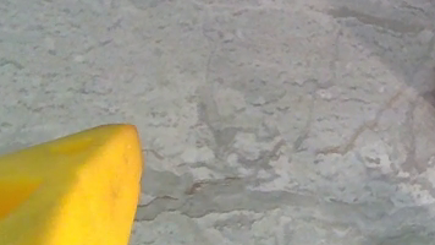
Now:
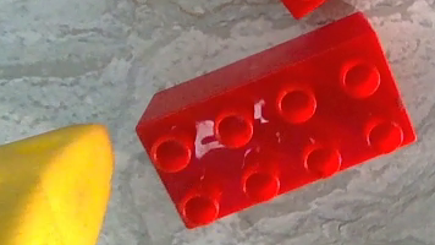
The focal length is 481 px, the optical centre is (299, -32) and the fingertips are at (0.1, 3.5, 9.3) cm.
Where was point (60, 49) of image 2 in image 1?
[398, 14]
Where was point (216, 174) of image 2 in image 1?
out of view
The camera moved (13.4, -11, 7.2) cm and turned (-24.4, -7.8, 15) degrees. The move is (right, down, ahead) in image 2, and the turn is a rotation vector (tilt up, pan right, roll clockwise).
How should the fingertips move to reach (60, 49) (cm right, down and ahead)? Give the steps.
Same point in image 1: (398, 14)
Lens distortion: small
Corrected for the turn = (398, 14) rotated by (24.4, 7.8, -15) degrees = (459, -238)
Disparity in x = 459 - 60 = 399 px
Pixels from centre = 459 - 299 = 160 px
Depth = (focal length × move right - pixels from centre × move ahead) / disparity = (481 × 13.4 - 160 × 7.2) / 399 = (6445.4 - 1152) / 399 = 5293.4 / 399 = 13.3 cm
Right of the camera = (x - centre x) × depth / focal length = (60 - 299) × 13.3 / 481 = -6.6 cm
Down from the camera = (y - centre y) × depth / focal length = (49 - (-32)) × 13.3 / 481 = 2.2 cm
From the fingertips = (right, down, depth) - fingertips = (-6.6, 2.2, 13.3) - (0.1, 3.5, 9.3) = (-6.7, -1.3, 4.0) cm
Between the fingers? no
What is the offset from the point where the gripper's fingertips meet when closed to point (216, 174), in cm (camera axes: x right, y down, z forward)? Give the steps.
Same point in image 1: out of view, so can't triangulate
Depth by eye ≈ 11.7 cm
Right of the camera = (x - centre x) × depth / focal length = (216 - 299) × 11.7 / 481 = -2.0 cm
Down from the camera = (y - centre y) × depth / focal length = (174 - (-32)) × 11.7 / 481 = 5.0 cm
From the fingertips = (right, down, depth) - fingertips = (-2.0, 5.0, 11.7) - (0.1, 3.5, 9.3) = (-2.1, 1.5, 2.4) cm
Between the fingers? no
